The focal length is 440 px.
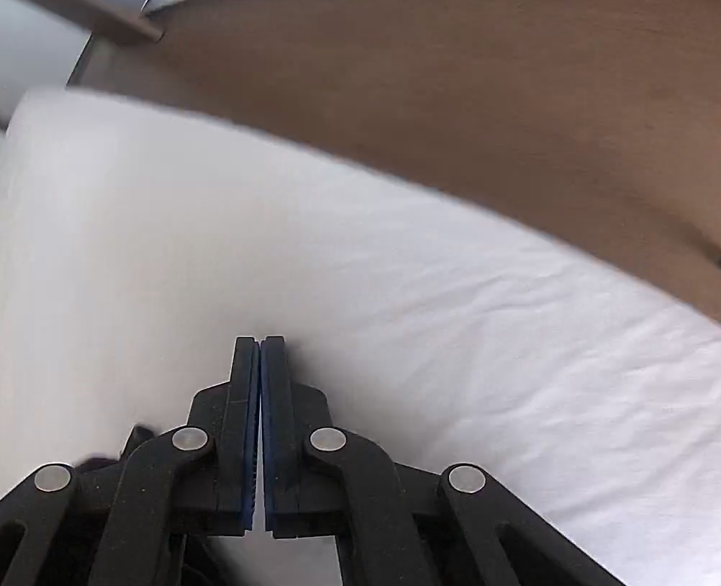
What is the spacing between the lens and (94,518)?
0.196ft

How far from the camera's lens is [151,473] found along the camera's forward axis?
2.59 inches

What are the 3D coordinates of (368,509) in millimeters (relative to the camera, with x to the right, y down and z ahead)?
(3, 35, 66)

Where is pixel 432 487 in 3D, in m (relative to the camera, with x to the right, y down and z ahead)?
(0.015, 0.037, 0.078)

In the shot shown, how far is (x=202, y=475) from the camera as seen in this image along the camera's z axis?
7.4 cm

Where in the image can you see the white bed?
(420, 276)

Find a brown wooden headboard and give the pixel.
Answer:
(528,75)

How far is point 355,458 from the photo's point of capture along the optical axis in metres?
0.078

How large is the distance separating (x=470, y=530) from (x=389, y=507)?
14 millimetres

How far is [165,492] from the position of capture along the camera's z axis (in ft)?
0.204

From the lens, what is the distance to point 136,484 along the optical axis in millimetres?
62

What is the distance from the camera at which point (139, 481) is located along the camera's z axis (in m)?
0.063

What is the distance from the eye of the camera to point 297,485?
76mm
